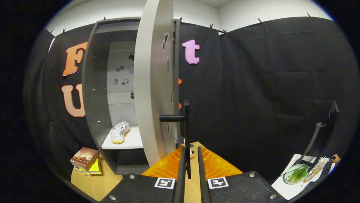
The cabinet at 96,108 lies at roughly 42.0cm from the camera.
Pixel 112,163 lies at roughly 41.2cm from the camera.
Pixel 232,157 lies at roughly 108.1cm from the camera.
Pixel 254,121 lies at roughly 85.5cm from the camera.
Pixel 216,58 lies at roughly 104.5cm from the camera.
